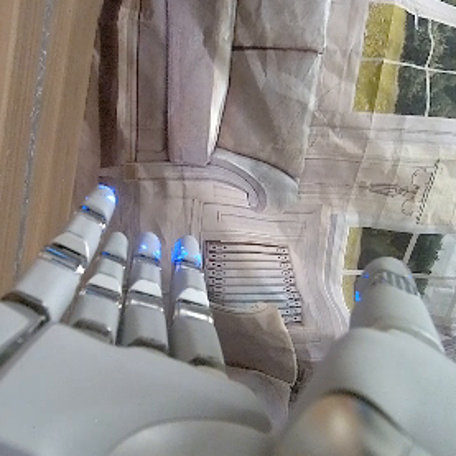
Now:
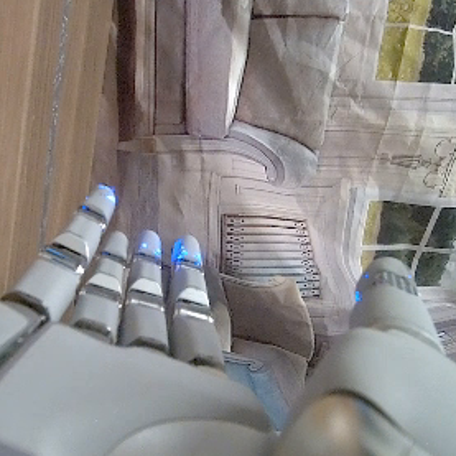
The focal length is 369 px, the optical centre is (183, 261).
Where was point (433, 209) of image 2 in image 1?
[411, 236]
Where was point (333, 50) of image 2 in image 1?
[312, 81]
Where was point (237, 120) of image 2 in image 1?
[220, 148]
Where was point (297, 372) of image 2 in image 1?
[280, 398]
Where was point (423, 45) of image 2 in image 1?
[398, 78]
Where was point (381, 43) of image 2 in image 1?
[357, 76]
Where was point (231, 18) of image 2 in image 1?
[212, 49]
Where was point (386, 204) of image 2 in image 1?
[365, 231]
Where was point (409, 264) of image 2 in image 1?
hidden
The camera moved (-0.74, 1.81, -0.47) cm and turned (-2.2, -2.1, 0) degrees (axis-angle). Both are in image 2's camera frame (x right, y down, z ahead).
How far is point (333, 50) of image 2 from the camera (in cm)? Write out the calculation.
Match in image 1: (312, 81)
Lens distortion: small, but non-square pixels can throw off triangulation
Depth by eye ≈ 59.4 cm
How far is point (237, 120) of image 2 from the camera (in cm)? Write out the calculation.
Match in image 1: (220, 148)
Lens distortion: small, but non-square pixels can throw off triangulation
Depth by eye ≈ 63.5 cm
